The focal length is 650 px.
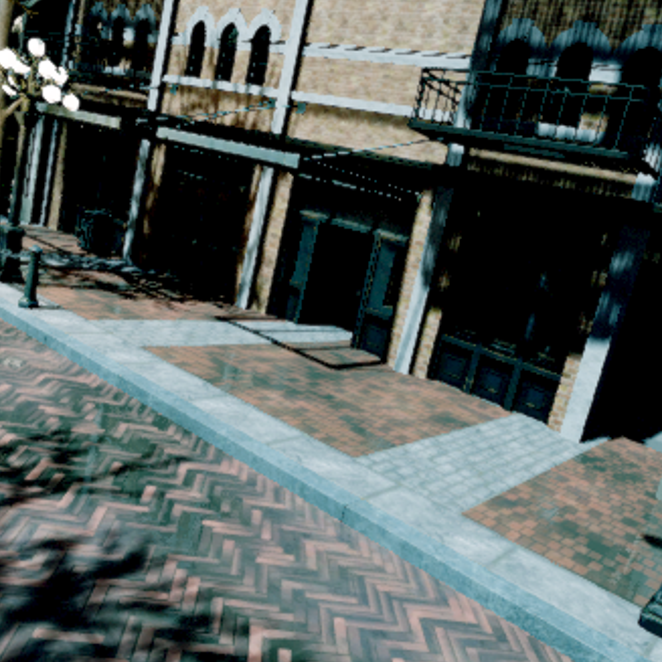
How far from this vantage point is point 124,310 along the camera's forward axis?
1080 cm

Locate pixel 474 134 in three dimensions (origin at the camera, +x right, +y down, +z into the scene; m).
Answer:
(1.94, -2.60, 8.45)

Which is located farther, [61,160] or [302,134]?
[61,160]

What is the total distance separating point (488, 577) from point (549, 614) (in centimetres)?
51

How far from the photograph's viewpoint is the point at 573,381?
897cm

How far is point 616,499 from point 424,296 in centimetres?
453

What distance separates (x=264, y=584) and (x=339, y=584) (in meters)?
0.54

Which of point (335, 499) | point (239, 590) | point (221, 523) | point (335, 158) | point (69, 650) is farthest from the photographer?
point (335, 158)

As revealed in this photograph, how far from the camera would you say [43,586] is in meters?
4.03

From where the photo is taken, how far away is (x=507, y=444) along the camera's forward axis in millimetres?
8064

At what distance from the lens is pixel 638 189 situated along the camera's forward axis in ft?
27.0

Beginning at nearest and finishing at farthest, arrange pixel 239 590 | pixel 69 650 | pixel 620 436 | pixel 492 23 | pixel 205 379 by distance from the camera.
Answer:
1. pixel 69 650
2. pixel 239 590
3. pixel 205 379
4. pixel 492 23
5. pixel 620 436

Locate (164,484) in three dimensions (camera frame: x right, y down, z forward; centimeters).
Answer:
(-135, 129, 556)

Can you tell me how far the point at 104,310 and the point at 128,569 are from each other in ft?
22.3

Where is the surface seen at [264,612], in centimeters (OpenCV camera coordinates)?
(-40, 178, 415)

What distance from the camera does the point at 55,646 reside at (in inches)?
141

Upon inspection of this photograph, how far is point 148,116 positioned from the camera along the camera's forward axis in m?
15.0

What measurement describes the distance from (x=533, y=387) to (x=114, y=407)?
590cm

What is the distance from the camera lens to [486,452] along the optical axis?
24.9ft

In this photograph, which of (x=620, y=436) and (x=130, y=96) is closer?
(x=620, y=436)

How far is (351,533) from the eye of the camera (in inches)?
211

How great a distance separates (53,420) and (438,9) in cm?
844

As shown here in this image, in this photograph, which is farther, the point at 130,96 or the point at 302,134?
the point at 130,96
